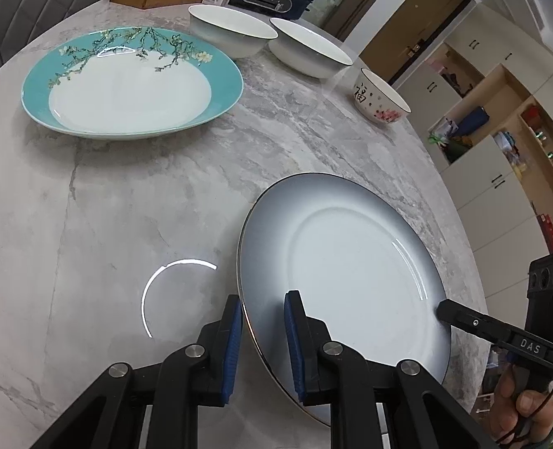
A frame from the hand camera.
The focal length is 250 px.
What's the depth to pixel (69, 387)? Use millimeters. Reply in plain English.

Pixel (69, 387) is at a depth of 76 mm.

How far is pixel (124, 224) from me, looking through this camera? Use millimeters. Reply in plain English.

The estimated depth of pixel (124, 224) from the camera is 135 mm.

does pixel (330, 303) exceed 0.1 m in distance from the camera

Yes.

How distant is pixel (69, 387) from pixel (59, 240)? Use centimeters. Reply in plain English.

The Euclidean distance from pixel (59, 240) to pixel (69, 387) measures 8.5 cm.

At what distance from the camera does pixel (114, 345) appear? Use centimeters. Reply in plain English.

From where the picture was taken, pixel (114, 345) is about 10.1 cm away.

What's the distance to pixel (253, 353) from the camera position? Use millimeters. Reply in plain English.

From the lens, pixel (253, 353) is about 135 mm away.

